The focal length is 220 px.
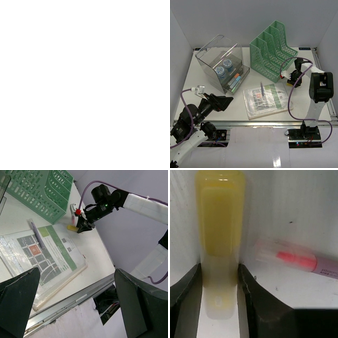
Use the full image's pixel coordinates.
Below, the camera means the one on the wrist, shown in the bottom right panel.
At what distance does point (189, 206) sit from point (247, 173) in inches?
1.38

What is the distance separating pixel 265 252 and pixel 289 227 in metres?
0.022

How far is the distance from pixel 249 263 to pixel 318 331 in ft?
0.368

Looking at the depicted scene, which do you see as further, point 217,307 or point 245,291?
point 217,307

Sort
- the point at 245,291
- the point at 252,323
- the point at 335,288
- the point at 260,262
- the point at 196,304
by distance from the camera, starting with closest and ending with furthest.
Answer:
the point at 252,323 → the point at 245,291 → the point at 196,304 → the point at 260,262 → the point at 335,288

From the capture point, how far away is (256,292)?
0.310ft

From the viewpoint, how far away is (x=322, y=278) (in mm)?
163

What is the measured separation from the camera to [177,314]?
0.076 metres

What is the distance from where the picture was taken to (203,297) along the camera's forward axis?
162mm

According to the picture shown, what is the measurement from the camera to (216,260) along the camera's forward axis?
0.408 feet

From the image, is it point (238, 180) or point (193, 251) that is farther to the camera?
point (193, 251)

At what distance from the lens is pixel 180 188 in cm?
10.3

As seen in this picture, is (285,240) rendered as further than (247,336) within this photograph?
Yes

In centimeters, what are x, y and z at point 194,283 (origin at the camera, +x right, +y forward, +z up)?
(-3.1, 11.2, -1.5)

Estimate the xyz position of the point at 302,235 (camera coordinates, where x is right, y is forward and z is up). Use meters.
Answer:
(0.029, 0.133, 0.011)

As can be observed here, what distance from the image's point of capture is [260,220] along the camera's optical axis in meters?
0.122

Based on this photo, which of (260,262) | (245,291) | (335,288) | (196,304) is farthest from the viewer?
(335,288)

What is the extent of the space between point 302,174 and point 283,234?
37 mm

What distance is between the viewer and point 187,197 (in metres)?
0.107

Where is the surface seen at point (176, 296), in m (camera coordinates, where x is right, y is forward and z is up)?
(-0.031, 0.085, -0.017)

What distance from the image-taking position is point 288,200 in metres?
0.115

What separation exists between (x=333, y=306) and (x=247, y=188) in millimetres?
132

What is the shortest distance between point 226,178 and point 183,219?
3.7 cm
